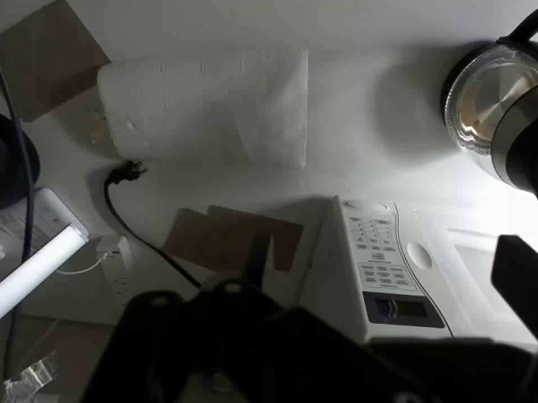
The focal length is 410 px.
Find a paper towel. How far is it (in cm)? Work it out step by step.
Position in the image: (212, 108)
Opposite edges: (104, 108), (306, 108)
Size in pixels = 306 - 104 = 202 px
Real size ≈ 27.5 cm
Depth = focal length * real size / size in pixels = 410 * 27.5 / 202 = 55.8 cm
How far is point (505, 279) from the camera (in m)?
0.150
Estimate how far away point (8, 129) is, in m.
0.582
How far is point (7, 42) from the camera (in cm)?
54.1
